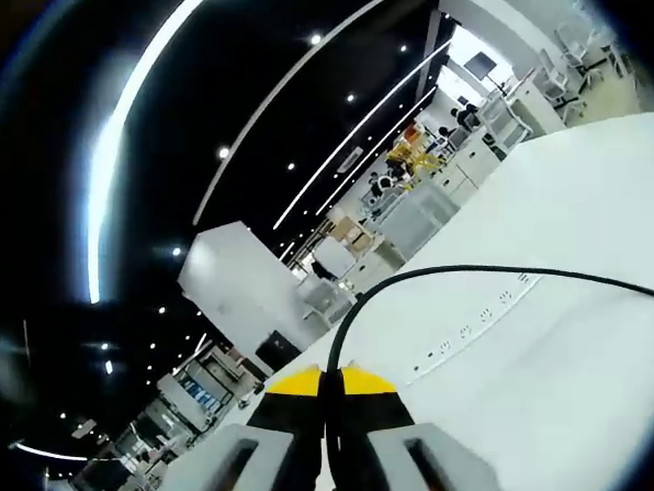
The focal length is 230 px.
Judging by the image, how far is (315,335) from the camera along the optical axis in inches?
113.30

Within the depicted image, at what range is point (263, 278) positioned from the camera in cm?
310.0

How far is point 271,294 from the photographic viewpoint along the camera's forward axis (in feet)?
9.72

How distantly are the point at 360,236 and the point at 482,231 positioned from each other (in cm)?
252.1

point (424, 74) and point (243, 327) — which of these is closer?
point (243, 327)

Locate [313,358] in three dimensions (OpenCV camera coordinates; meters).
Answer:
(-0.058, 0.472, 0.889)

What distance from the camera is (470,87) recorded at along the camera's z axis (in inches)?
163.18

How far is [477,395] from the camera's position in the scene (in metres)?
0.18

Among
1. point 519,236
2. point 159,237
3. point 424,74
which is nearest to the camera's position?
point 519,236

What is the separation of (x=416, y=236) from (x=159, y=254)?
343.7 centimetres

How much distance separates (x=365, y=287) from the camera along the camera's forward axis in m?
2.33

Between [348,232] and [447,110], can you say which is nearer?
[348,232]

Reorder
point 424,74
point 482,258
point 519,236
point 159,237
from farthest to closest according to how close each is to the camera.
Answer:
1. point 424,74
2. point 159,237
3. point 482,258
4. point 519,236

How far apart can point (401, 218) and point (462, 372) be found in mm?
1176

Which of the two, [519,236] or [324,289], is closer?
[519,236]

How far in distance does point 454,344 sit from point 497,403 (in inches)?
5.91

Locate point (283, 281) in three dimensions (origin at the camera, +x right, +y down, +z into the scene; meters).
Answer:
(-0.633, 0.527, 3.320)

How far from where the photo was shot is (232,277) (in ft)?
9.12

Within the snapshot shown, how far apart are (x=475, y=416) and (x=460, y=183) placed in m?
2.15

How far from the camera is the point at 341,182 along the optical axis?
481.1 cm

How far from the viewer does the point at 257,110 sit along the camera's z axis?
2204 millimetres

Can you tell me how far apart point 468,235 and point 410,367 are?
1.329 feet

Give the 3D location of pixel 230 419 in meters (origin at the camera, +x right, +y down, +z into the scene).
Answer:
(-0.592, 1.048, 1.030)
